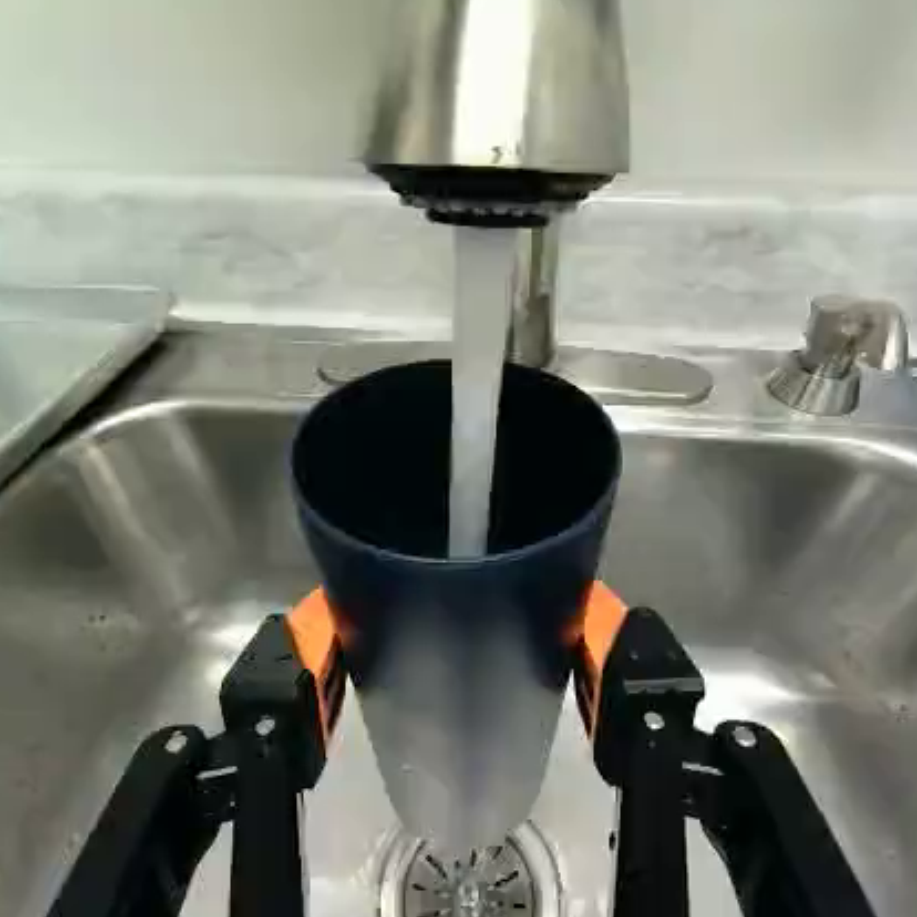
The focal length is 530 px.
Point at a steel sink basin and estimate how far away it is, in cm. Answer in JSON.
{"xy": [880, 590], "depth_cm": 32.2}
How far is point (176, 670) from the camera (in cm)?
40.2
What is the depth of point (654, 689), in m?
0.123
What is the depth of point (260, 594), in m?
0.433
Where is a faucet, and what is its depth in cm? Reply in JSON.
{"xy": [816, 379], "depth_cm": 32.8}
